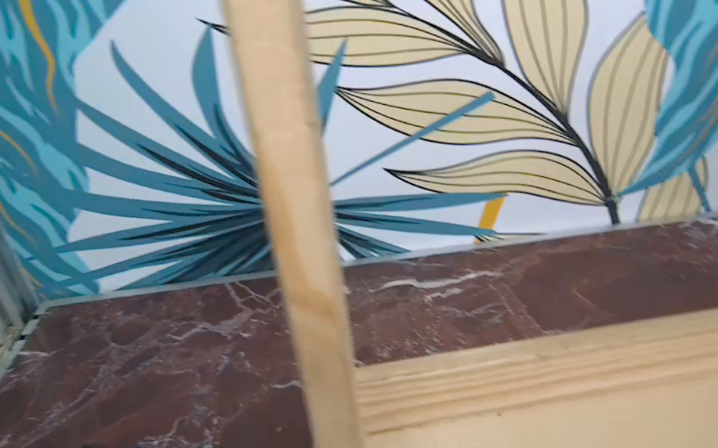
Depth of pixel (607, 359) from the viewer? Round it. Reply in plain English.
From where the picture was taken, pixel (607, 359) is about 36 cm away.
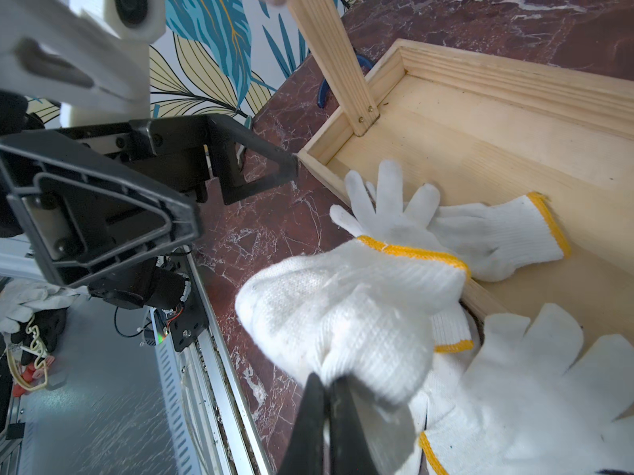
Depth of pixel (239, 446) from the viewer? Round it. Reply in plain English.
From where the picture was taken, pixel (239, 446) is about 35 cm away.
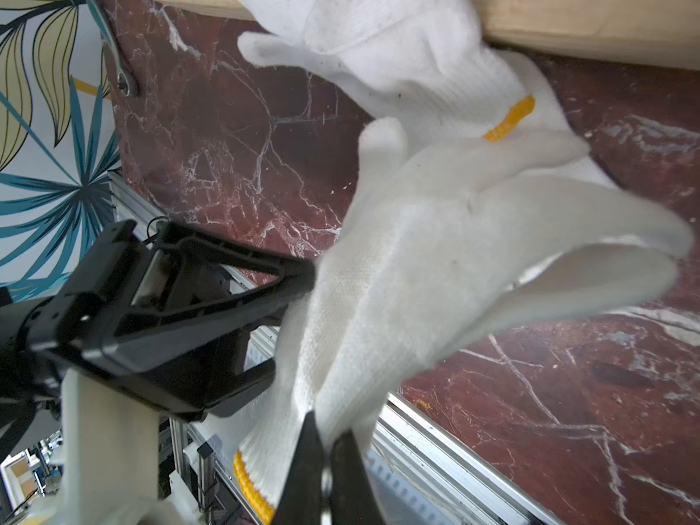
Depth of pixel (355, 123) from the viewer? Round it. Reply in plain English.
From where the picture was taken, pixel (355, 123) is about 25 cm away.
